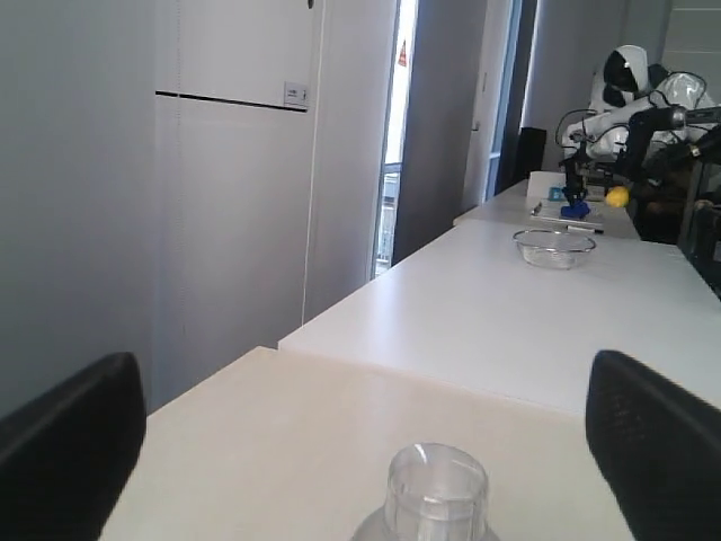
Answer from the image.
more distant of the point at (469, 263) / the point at (284, 329) ... point at (284, 329)
distance the point at (263, 159) to the point at (284, 329) (m) ... 0.56
the point at (266, 148) camera depth (m) ... 1.54
